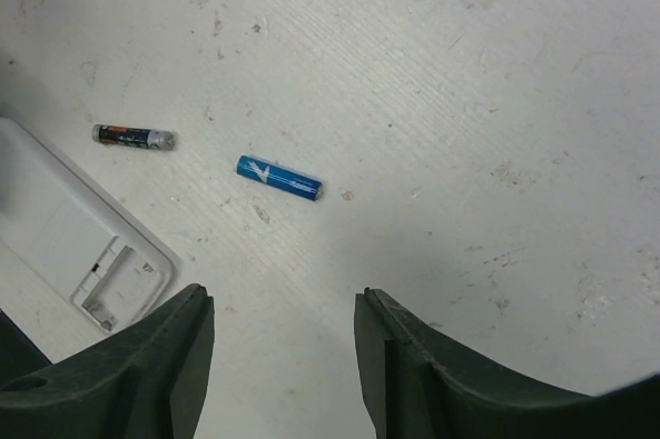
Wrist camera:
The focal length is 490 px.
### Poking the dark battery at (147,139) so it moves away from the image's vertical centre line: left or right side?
right

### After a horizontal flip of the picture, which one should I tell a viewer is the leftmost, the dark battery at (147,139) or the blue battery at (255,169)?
the blue battery

